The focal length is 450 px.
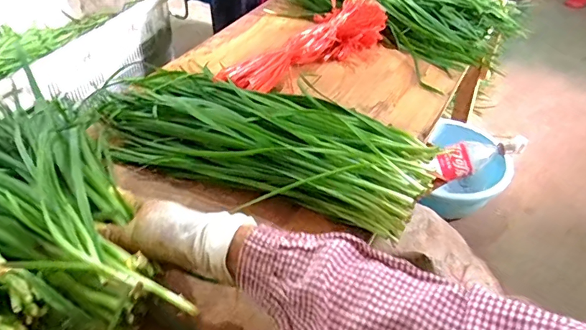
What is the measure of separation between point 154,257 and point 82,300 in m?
0.063

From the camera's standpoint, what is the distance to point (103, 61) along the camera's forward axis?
1.148 m

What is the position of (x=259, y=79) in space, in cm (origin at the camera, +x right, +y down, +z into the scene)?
(-5.0, -12.7, 67.4)

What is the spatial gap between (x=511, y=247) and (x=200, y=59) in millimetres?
859

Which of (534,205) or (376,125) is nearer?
(376,125)

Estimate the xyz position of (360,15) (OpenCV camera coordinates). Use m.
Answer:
(0.120, -0.267, 0.806)

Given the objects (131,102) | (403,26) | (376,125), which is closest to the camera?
(376,125)

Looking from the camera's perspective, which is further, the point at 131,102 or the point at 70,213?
the point at 131,102

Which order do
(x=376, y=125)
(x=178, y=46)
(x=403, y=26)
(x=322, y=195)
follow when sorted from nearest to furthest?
1. (x=322, y=195)
2. (x=376, y=125)
3. (x=403, y=26)
4. (x=178, y=46)

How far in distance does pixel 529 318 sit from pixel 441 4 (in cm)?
70.0

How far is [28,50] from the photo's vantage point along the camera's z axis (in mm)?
1269

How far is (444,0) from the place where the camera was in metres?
0.844

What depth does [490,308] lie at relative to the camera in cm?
28.4

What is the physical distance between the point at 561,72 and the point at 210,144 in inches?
58.29

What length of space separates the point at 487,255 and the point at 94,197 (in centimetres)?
96.6

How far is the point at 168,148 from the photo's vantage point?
570 mm

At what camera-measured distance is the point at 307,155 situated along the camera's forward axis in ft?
1.692

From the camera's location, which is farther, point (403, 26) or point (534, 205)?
point (534, 205)

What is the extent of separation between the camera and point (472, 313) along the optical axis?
11.30 inches

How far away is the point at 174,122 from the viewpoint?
1.912 ft

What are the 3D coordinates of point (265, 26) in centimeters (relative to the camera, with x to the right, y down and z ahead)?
(-5.4, -27.3, 88.6)

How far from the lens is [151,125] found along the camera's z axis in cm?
60.0

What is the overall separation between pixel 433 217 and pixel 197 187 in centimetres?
60.9
